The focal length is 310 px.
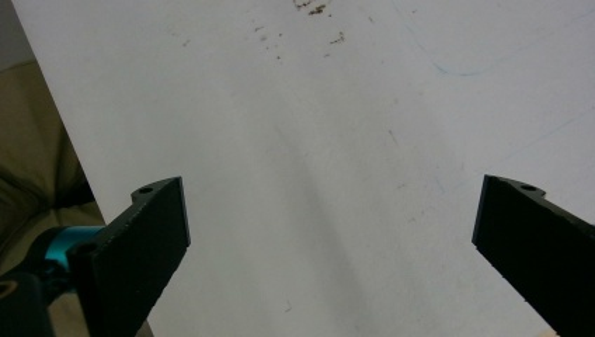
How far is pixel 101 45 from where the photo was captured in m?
0.266

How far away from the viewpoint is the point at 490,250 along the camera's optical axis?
3.57 inches

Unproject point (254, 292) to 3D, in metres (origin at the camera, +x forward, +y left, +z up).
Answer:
(0.233, 0.032, -0.096)

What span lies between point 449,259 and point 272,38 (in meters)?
0.232

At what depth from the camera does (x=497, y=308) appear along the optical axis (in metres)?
0.231

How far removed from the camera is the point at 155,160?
9.82 inches

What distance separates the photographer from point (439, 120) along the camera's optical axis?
253 millimetres

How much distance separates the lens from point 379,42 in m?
0.263

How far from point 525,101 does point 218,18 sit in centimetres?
27.3

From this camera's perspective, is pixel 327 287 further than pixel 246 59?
No

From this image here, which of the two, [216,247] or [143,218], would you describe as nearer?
[143,218]

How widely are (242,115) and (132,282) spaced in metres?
0.199

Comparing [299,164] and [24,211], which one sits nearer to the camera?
[299,164]

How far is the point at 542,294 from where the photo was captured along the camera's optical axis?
0.073 meters

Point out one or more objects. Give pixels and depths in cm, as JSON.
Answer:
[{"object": "bare white table", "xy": [316, 141], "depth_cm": 25.1}]

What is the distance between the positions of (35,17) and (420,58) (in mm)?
342

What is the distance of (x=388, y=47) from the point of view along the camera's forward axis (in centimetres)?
26.2

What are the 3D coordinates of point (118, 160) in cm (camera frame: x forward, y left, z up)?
(25.0, 14.7, 0.6)
